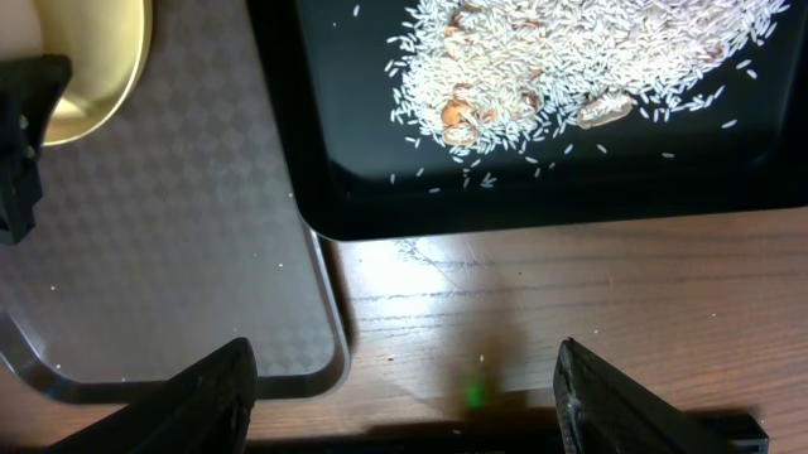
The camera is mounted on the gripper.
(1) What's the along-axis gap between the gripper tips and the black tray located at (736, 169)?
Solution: Still 14.7 centimeters.
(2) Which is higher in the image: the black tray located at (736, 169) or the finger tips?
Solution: In the image, the black tray located at (736, 169) appears higher than the finger tips.
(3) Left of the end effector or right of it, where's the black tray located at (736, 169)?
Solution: Right.
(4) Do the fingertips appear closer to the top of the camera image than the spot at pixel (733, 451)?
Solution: Yes.
